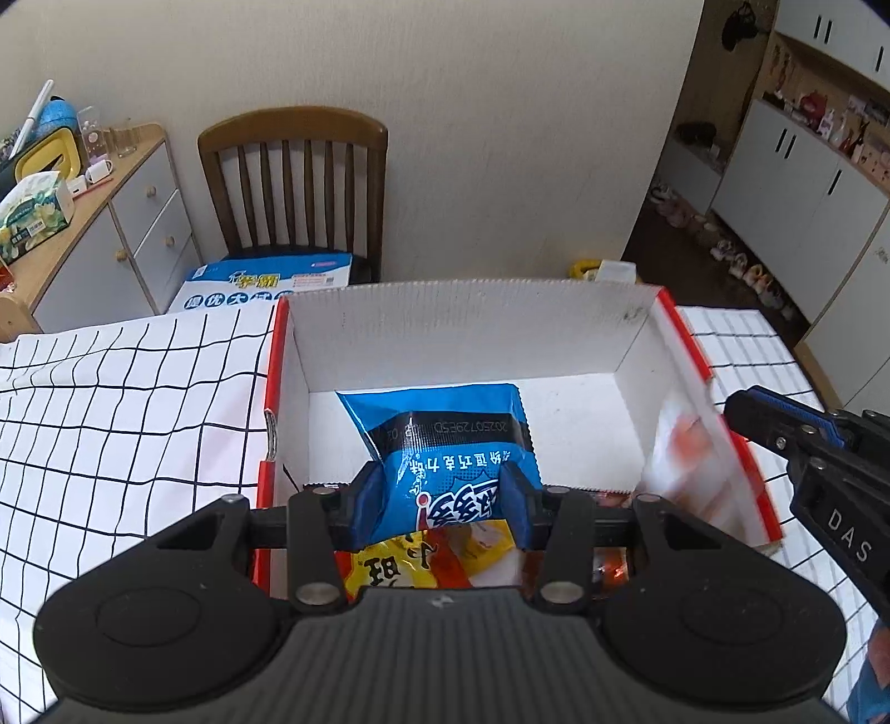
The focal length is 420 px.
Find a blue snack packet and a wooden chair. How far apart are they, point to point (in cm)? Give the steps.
Blue snack packet: pixel (451, 440), depth ~ 14.8 cm
Wooden chair: pixel (295, 184), depth ~ 87.2 cm
Difference in the image plane ~ 57.9 cm
Depth difference = 87.2 - 14.8 = 72.4 cm
Distance = sqrt(difference in the image plane**2 + depth difference**2) = sqrt(57.9**2 + 72.4**2) = 92.7 cm
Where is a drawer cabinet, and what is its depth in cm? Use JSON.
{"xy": [107, 225], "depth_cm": 51.7}
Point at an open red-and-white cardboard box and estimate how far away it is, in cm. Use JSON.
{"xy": [473, 328], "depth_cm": 29.6}
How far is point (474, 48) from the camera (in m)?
0.694
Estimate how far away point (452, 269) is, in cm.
119.2
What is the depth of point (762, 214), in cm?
160.3
